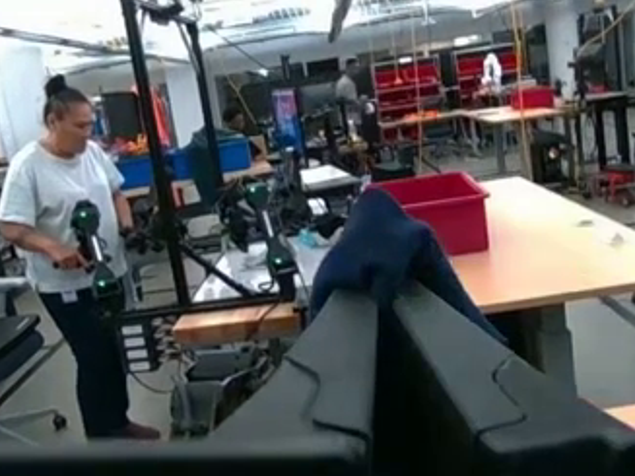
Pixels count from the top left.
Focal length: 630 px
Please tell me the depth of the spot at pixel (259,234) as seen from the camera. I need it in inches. Approximately 100.3 in.
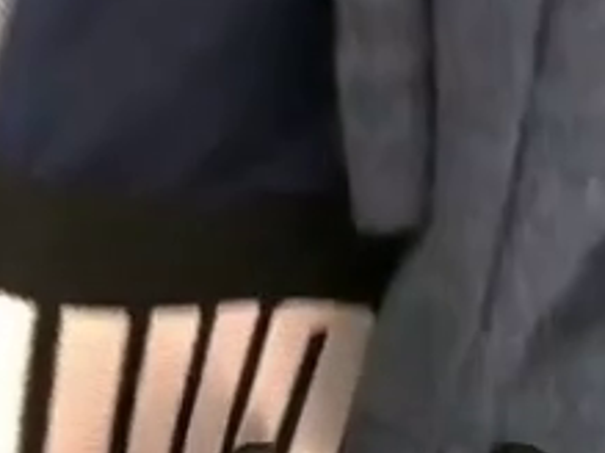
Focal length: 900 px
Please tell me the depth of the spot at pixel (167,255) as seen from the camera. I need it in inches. Approximately 3.7 in.
